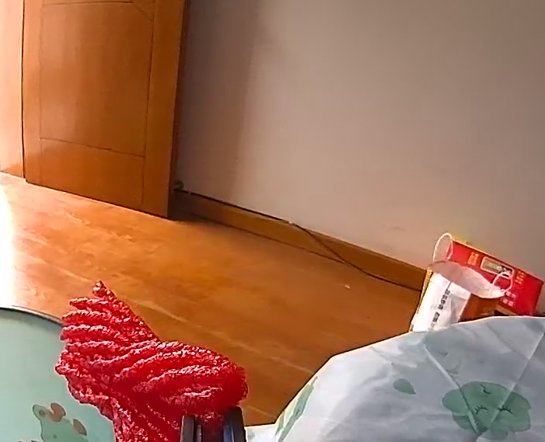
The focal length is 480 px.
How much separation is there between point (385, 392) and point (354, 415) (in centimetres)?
2.9

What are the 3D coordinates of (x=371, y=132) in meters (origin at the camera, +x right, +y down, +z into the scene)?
(0.344, -0.312, 1.629)

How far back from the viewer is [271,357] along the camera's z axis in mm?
1235

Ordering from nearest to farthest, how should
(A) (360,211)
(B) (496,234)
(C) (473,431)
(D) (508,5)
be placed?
(C) (473,431)
(D) (508,5)
(B) (496,234)
(A) (360,211)

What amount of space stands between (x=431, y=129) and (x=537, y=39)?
1.654 feet

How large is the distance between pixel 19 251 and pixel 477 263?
5.002ft

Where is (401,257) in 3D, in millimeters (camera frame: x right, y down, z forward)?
(477, 122, 1727)

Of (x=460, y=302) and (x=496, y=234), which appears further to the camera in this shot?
(x=496, y=234)

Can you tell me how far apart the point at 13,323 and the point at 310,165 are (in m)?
1.533

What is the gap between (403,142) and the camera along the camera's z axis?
159.8 centimetres

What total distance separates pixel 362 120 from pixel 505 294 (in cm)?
73.9

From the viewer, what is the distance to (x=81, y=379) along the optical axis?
16.0 centimetres

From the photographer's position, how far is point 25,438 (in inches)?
11.89

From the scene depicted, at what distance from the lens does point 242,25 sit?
165.7 cm

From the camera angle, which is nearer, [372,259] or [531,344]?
[531,344]

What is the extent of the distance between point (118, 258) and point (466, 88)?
1299 millimetres

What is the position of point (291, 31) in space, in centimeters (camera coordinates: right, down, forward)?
(8.5, -67.4, 161.2)

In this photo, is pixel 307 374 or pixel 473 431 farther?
pixel 307 374

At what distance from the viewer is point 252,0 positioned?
63.68 inches

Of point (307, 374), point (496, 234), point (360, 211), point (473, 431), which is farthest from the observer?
point (360, 211)

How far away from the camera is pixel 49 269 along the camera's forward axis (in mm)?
1425

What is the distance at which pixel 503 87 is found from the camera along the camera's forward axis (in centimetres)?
140.9

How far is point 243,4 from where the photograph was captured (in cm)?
163.1
